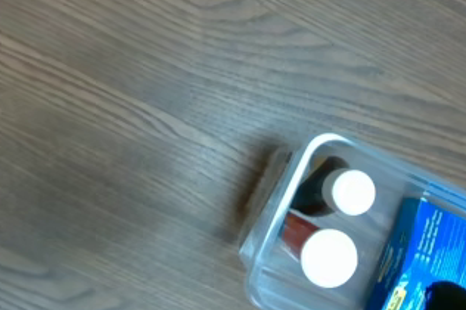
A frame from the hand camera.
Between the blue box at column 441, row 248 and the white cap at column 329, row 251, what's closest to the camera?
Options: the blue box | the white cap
the white cap
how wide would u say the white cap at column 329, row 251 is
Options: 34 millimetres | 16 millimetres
34 millimetres
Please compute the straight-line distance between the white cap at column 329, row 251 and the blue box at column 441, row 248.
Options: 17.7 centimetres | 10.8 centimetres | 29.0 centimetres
17.7 centimetres
